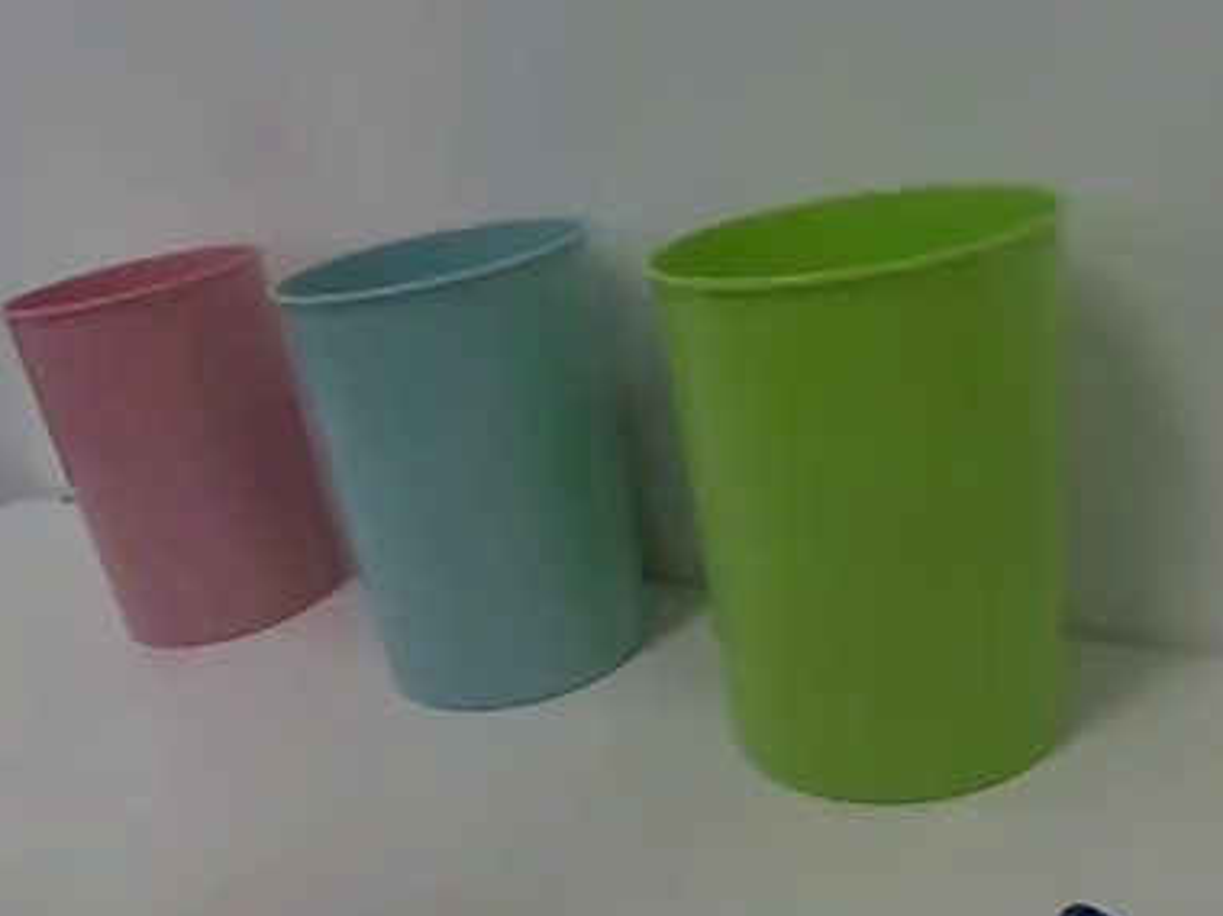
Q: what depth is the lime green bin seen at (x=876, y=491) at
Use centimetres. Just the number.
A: 46.5
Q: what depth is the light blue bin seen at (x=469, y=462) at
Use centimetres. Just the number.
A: 60.2
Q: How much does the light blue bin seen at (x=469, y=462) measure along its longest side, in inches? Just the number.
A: 10.6
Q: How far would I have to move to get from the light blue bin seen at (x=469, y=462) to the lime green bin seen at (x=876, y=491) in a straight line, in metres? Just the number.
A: 0.212
